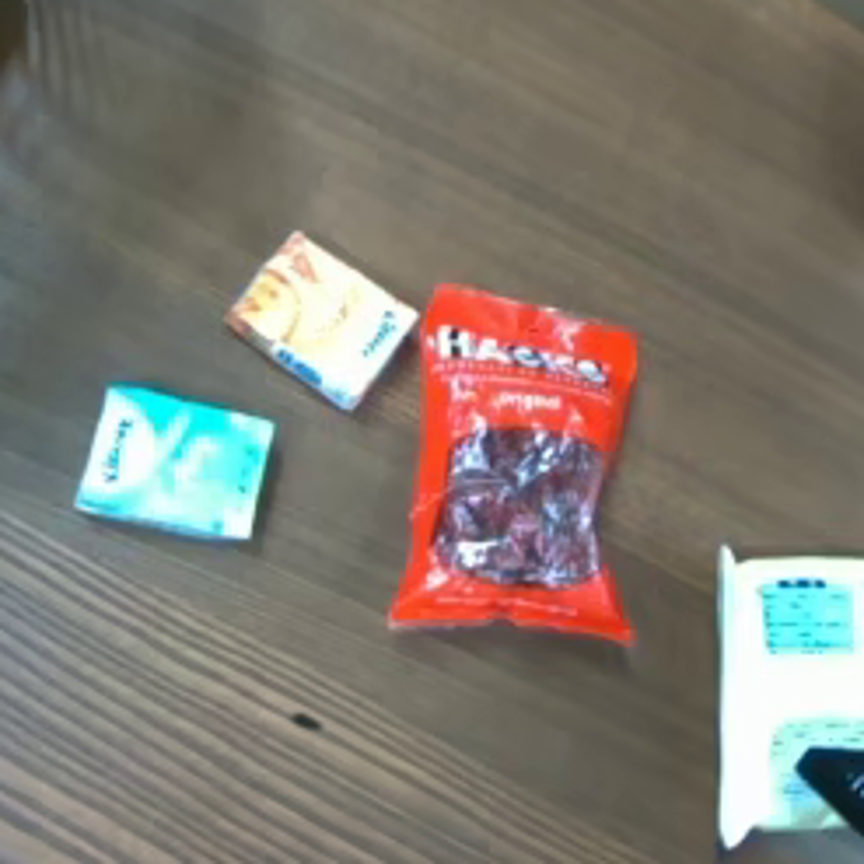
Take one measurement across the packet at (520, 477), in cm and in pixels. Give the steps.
True size ≈ 15.6 cm
Endpoints: (511, 620), (531, 306)
Apparent size = √((531 - 511)² + (620 - 306)²) = 315 px
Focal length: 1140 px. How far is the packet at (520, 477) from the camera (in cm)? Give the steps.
Depth = focal length × true size / apparent size = 1140 × 15.6 / 315 = 56.5 cm
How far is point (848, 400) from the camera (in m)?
0.634
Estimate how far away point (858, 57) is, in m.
0.719
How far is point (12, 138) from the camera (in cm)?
53.2
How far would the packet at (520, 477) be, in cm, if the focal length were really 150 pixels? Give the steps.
Depth = focal length × true size / apparent size = 150 × 15.6 / 315 = 7.4 cm
